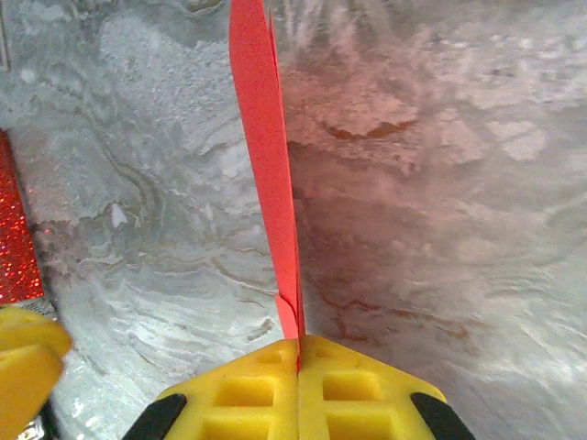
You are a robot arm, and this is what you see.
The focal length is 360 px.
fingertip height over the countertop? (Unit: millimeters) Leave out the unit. 64
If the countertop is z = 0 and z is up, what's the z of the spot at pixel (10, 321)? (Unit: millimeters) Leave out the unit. 93
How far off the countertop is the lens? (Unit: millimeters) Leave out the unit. 133
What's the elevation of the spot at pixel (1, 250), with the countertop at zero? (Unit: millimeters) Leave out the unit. 33
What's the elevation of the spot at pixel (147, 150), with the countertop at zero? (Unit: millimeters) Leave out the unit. 0
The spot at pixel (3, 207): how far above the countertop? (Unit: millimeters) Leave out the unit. 22
